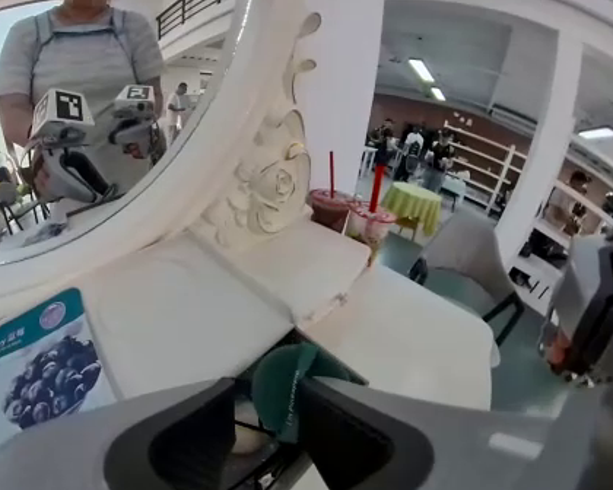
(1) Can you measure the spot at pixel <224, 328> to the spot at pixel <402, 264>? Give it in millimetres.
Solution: 2321
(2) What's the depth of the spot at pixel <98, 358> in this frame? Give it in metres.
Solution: 0.083
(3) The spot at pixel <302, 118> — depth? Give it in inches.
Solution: 11.1
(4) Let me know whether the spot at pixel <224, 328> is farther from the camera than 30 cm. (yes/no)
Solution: No
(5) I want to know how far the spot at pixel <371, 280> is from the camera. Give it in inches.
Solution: 17.7
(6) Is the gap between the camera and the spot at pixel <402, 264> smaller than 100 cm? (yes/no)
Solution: No
